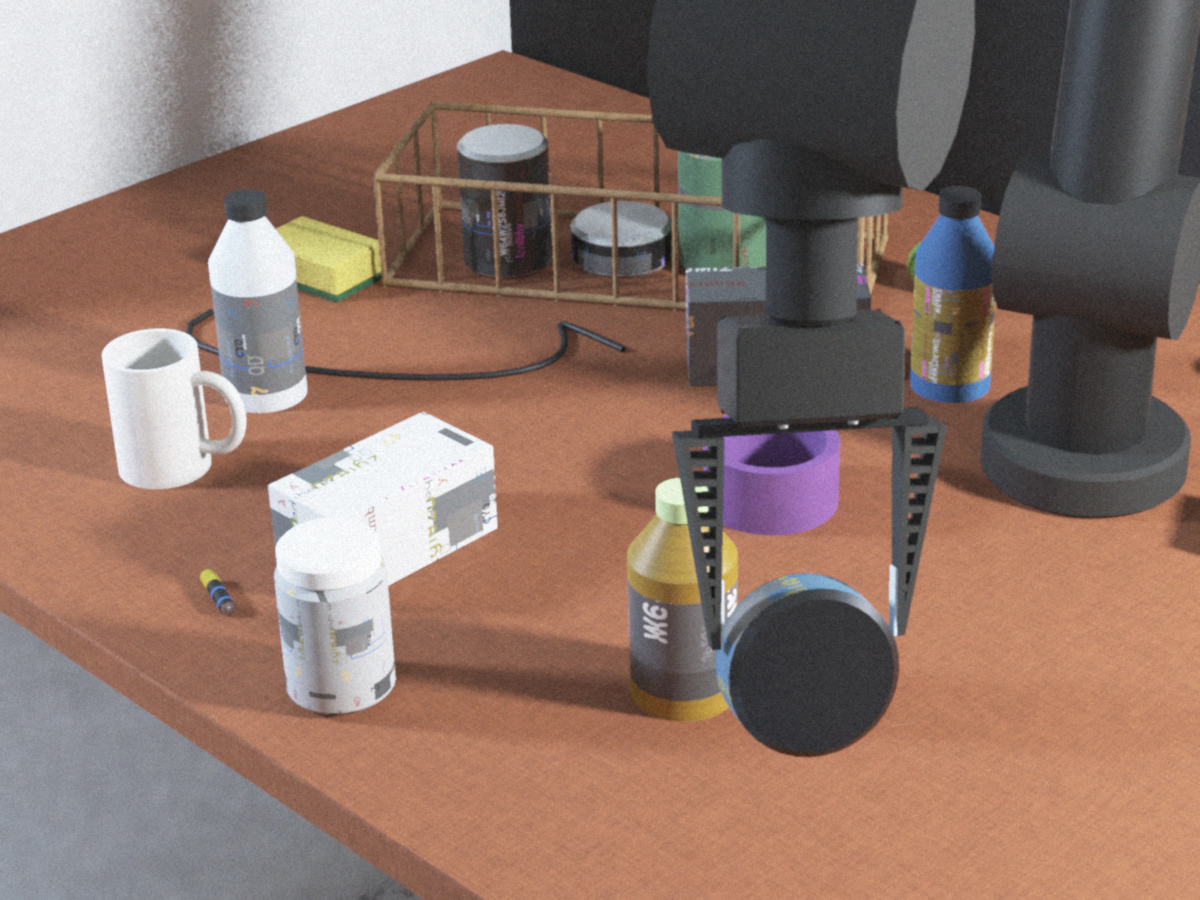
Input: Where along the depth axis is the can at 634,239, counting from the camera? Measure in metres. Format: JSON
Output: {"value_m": 1.94}
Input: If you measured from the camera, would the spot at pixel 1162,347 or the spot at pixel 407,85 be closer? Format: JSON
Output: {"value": "spot at pixel 1162,347"}
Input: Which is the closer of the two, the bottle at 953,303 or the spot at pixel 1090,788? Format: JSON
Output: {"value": "spot at pixel 1090,788"}
